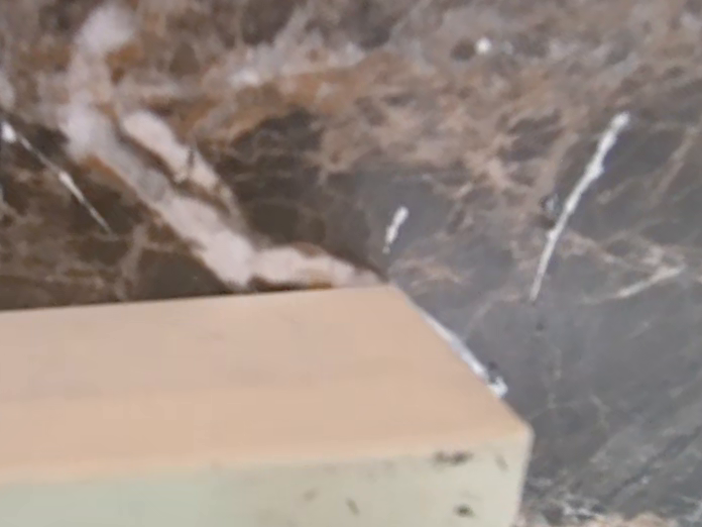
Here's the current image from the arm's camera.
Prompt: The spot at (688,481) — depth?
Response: 14.5 centimetres

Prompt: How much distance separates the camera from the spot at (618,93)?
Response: 11.0 centimetres

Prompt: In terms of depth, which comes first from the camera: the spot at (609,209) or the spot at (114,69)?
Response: The spot at (114,69)

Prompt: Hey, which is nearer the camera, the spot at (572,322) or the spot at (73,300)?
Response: The spot at (73,300)

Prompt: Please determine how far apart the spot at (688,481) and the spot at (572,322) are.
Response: 4.4 centimetres

